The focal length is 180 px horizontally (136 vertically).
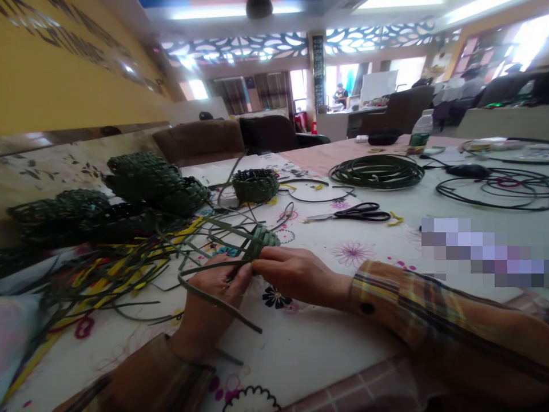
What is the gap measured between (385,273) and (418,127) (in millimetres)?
843

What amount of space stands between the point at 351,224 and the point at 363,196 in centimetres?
17.5

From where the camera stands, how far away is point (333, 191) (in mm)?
577

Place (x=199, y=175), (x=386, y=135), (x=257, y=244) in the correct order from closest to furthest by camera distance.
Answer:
(x=257, y=244) → (x=199, y=175) → (x=386, y=135)

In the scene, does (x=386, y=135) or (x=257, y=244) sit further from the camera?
(x=386, y=135)

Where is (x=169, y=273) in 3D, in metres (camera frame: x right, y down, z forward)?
(-0.216, 0.185, 0.367)

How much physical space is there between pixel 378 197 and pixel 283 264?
44.7cm

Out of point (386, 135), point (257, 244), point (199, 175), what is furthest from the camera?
point (386, 135)

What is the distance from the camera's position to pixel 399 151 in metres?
0.855

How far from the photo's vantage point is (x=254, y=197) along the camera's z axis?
564mm

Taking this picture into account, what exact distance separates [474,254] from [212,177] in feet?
2.928

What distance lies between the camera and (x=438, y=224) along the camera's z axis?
347 mm

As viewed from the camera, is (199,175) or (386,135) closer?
(199,175)

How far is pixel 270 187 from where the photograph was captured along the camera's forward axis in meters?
0.553

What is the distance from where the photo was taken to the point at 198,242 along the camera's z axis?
0.477 metres

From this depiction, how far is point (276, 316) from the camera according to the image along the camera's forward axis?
255 millimetres

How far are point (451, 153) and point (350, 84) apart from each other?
6.431 meters

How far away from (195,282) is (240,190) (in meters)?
0.405

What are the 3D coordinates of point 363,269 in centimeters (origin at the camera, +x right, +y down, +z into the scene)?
(13.1, 12.3, 25.3)

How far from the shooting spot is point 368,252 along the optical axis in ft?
1.107

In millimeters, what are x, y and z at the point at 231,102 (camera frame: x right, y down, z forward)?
(-1164, -3745, 4996)

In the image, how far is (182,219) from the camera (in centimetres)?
57.0
